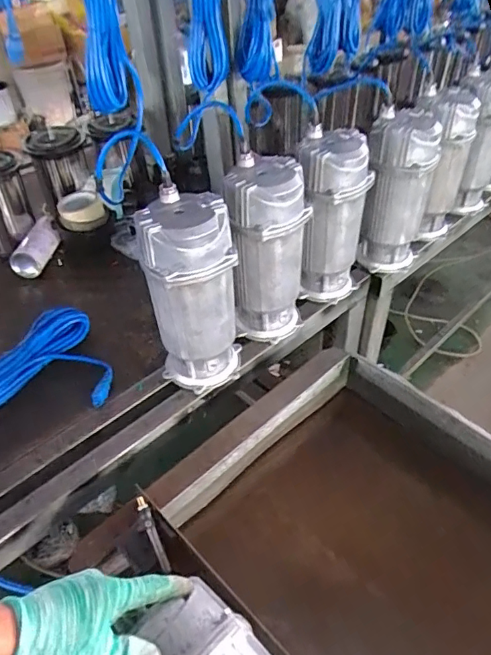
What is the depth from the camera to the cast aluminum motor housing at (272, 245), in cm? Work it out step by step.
Opposite edges: (251, 151), (270, 341)
Physical size parallel to the image plane ~ 32.0 cm
Apparent size = sqrt((270 - 251)**2 + (341 - 151)**2) = 191 px
Focal length ~ 490 px
Distance = focal length * physical size / apparent size = 490 * 32.0 / 191 = 82.1 cm
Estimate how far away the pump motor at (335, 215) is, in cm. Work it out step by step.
Opposite edges: (335, 129), (340, 299)
Physical size parallel to the image plane ~ 31.2 cm
Apparent size = sqrt((340 - 335)**2 + (299 - 129)**2) = 170 px
Distance = focal length * physical size / apparent size = 490 * 31.2 / 170 = 89.9 cm
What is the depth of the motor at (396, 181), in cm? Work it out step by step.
Opposite edges: (407, 109), (391, 272)
Physical size parallel to the image plane ~ 32.7 cm
Apparent size = sqrt((407 - 391)**2 + (272 - 109)**2) = 164 px
Distance = focal length * physical size / apparent size = 490 * 32.7 / 164 = 97.7 cm
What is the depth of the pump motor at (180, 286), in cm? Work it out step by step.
Opposite edges: (168, 179), (215, 387)
Physical size parallel to the image plane ~ 32.6 cm
Apparent size = sqrt((215 - 168)**2 + (387 - 179)**2) = 213 px
Distance = focal length * physical size / apparent size = 490 * 32.6 / 213 = 75.0 cm
